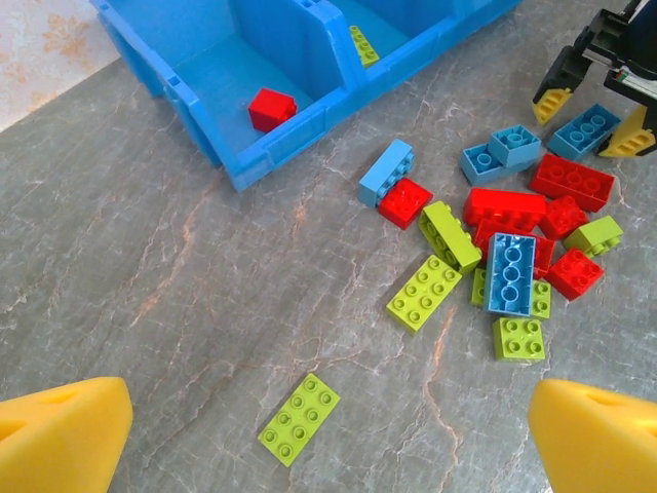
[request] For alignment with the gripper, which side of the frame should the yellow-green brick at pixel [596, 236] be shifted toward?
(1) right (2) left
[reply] 2
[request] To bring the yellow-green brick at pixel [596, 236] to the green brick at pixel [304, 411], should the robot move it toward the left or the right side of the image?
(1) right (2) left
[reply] 2
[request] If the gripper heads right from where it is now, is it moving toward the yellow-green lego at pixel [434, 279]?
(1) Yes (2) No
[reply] 1
